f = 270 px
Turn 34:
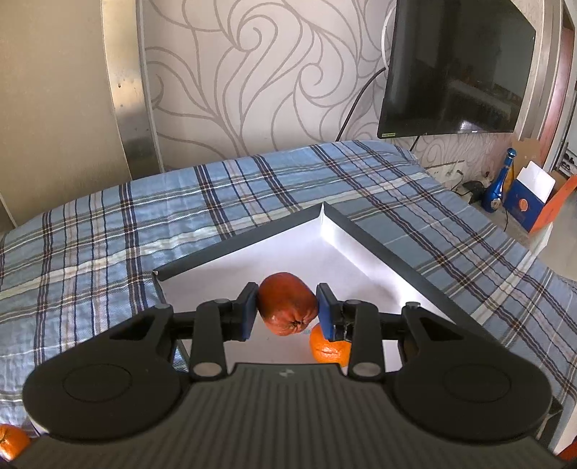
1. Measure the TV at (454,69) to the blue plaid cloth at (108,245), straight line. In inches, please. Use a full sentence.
distance from the TV at (454,69) to the blue plaid cloth at (108,245) is roughly 31.7 inches
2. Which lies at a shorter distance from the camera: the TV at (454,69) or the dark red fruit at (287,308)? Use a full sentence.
Of the TV at (454,69) and the dark red fruit at (287,308), the lower depth value goes to the dark red fruit.
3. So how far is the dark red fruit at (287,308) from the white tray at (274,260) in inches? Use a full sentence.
The segment joining the dark red fruit at (287,308) and the white tray at (274,260) has a length of 4.7 inches.
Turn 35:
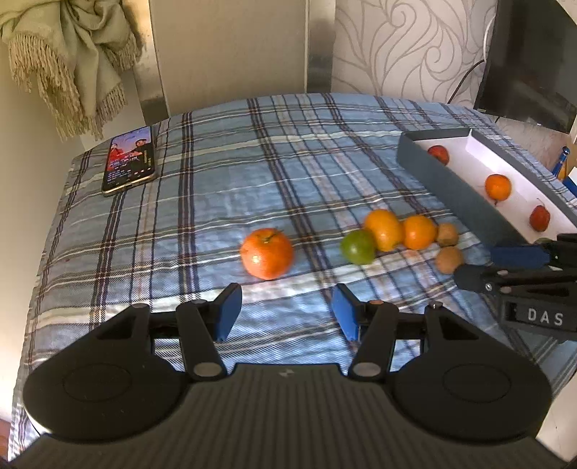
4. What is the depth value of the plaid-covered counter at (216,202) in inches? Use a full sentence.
Seen from the camera, the plaid-covered counter at (216,202) lies at a depth of 10.5 inches.
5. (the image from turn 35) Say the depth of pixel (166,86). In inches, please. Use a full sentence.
Pixel (166,86) appears at a camera distance of 17.2 inches.
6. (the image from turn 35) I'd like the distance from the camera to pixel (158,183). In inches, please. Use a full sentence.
Along the camera's viewing axis, pixel (158,183) is 11.5 inches out.
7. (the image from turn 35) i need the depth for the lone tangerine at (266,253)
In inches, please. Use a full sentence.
The range from the camera to the lone tangerine at (266,253) is 7.5 inches.
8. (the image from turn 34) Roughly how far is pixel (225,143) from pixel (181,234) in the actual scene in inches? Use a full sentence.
The distance from pixel (225,143) to pixel (181,234) is 11.0 inches.
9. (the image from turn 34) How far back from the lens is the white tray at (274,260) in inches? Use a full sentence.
In camera coordinates, the white tray at (274,260) has a depth of 9.7 inches.
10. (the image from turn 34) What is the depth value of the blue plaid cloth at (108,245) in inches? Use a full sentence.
Measured from the camera, the blue plaid cloth at (108,245) is 10.2 inches away.
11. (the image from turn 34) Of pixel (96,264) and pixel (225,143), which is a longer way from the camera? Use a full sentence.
Between pixel (96,264) and pixel (225,143), the more distant from the lens is pixel (225,143).
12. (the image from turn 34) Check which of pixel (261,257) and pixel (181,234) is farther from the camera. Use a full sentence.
Between pixel (261,257) and pixel (181,234), the greater distance from the camera belongs to pixel (181,234).
